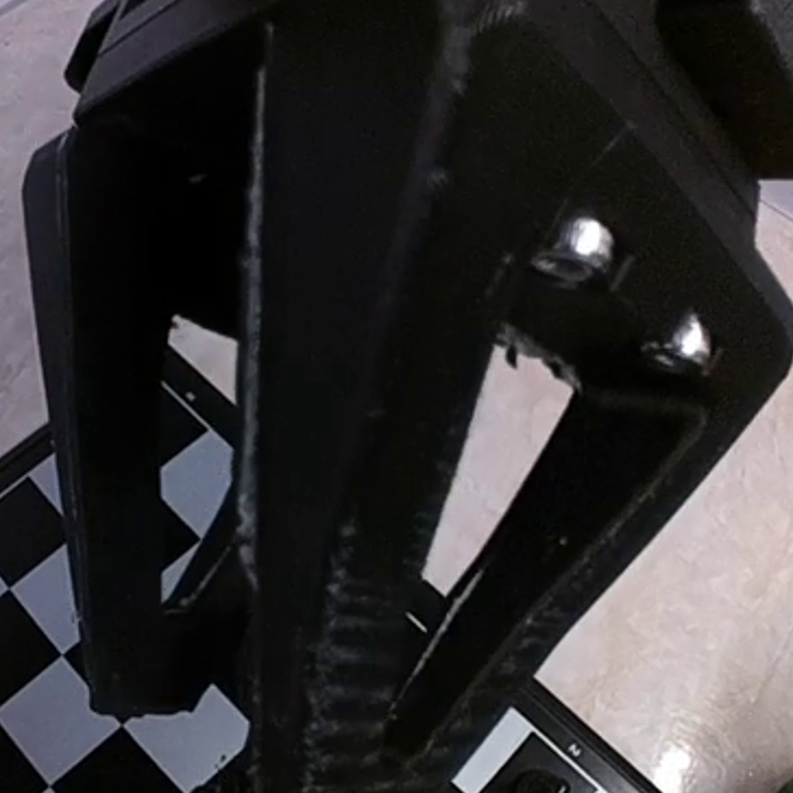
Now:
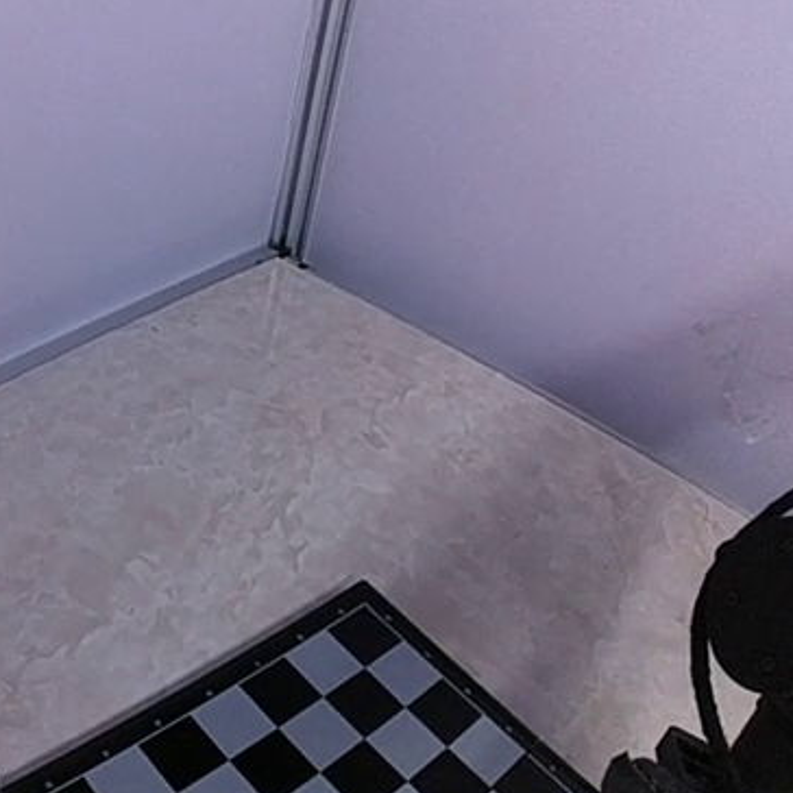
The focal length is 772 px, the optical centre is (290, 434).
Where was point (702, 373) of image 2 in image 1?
hidden
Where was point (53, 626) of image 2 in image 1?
out of view
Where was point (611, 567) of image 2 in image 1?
hidden
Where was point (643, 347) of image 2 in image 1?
out of view
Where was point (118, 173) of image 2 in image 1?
out of view
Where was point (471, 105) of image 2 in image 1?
out of view
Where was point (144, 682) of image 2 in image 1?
out of view
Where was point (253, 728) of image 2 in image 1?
out of view
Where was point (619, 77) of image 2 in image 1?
out of view
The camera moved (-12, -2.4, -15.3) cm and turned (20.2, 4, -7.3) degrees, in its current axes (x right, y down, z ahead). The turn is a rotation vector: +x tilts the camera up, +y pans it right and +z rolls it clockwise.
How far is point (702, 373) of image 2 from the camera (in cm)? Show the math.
Match in image 1: hidden, so can't triangulate
Depth: about 65.3 cm
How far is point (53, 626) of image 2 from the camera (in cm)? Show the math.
Match in image 1: out of view, so can't triangulate
Depth: about 40.9 cm
